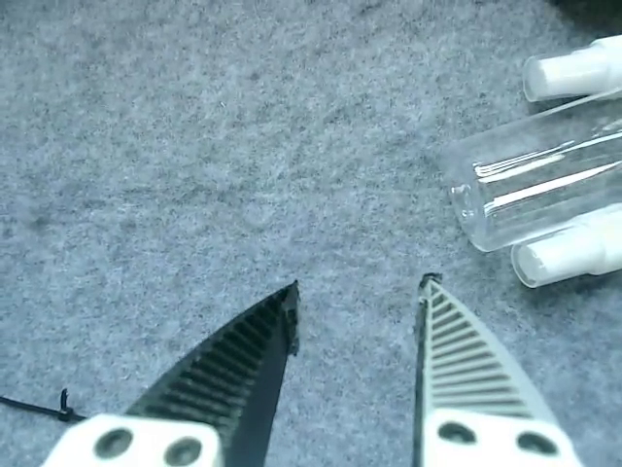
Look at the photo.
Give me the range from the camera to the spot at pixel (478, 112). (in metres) roughly 0.187m
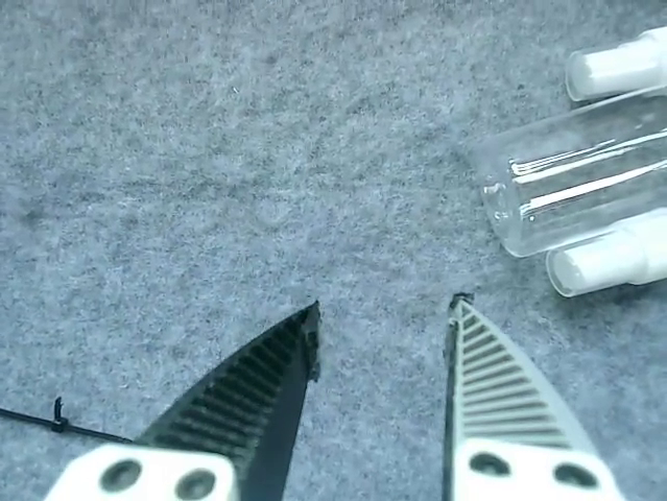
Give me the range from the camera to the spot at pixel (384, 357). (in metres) roughly 0.180m
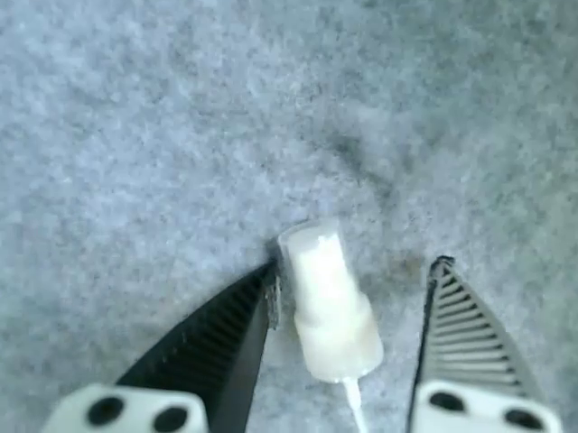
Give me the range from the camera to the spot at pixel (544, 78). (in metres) roughly 0.130m
